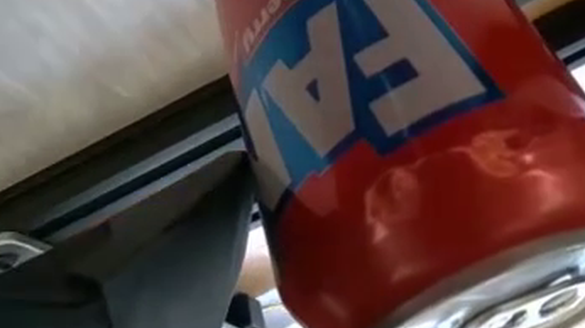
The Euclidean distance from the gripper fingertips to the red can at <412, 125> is 26 mm.
